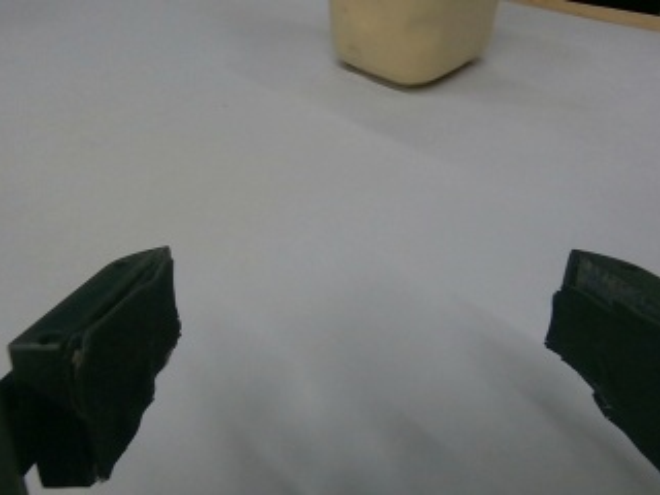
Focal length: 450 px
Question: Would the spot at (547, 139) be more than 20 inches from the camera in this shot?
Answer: No

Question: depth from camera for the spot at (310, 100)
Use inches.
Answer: It's 10.6 inches away.

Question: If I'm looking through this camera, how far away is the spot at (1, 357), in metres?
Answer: It's about 0.150 metres away.

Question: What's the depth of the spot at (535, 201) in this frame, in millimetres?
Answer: It's 196 millimetres away.

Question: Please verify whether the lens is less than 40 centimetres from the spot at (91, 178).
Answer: Yes

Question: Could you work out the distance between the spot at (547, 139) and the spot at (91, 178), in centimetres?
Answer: Straight line: 23.2 centimetres.

